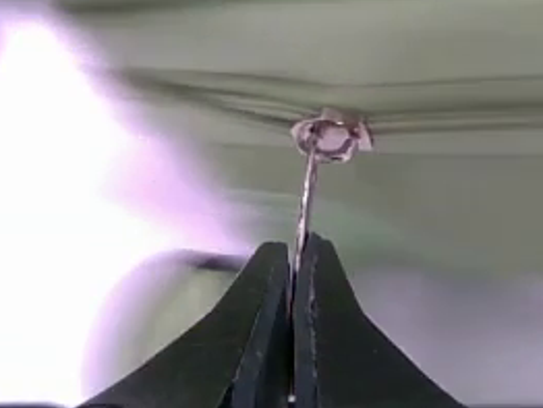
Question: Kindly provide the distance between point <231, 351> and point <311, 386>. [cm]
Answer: 1.3 cm.

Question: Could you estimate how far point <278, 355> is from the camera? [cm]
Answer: 9.8 cm.

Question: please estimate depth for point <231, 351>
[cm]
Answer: 9.4 cm.

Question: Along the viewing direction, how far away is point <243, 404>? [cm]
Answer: 7.9 cm.

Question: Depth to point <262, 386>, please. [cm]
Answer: 8.6 cm.

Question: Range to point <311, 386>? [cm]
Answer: 8.4 cm.

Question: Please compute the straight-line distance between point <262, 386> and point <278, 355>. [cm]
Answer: 1.2 cm.

